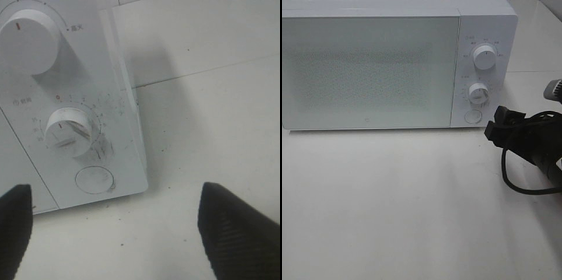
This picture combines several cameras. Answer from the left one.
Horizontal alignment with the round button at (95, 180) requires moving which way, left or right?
left
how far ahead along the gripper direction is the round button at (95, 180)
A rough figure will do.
5 in
